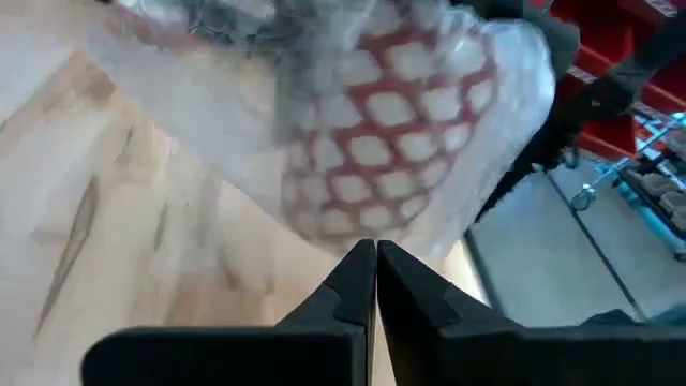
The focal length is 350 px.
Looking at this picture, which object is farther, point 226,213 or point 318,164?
point 226,213

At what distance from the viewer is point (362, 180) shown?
16.6 cm

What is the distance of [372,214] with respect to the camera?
171 millimetres

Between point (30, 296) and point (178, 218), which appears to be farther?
point (178, 218)

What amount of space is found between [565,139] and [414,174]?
16.93 inches

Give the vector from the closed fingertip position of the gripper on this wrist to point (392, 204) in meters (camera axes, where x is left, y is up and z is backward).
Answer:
(-0.012, 0.016, -0.058)

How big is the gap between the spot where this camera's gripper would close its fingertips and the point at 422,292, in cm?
4.0

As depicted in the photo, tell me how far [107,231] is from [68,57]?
0.159 m

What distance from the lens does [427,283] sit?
0.244 ft

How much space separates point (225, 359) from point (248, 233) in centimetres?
20.4

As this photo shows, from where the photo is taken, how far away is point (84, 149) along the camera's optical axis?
0.216 metres

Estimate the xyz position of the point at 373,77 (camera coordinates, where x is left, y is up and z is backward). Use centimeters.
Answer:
(-1.2, 5.1, -15.0)

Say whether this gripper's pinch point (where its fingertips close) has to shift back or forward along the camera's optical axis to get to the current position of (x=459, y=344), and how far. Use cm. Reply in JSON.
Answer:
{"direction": "back", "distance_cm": 6.1}

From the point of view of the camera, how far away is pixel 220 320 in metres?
0.188

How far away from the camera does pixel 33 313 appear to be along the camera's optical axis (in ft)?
0.504

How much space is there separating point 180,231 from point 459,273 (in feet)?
0.745

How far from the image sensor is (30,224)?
0.176 metres

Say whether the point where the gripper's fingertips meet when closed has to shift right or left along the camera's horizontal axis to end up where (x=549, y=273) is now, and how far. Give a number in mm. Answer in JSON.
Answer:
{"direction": "right", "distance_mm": 1048}

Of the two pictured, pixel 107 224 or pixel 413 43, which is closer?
pixel 413 43

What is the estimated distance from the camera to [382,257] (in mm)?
92

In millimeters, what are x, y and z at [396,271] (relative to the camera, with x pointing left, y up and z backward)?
(-12, -17, -81)

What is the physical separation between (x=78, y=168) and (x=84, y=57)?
0.114 m

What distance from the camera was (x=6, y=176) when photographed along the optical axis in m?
0.186

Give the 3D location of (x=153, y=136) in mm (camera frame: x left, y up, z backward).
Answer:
(138, 43, -247)

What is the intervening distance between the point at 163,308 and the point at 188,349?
0.171 metres
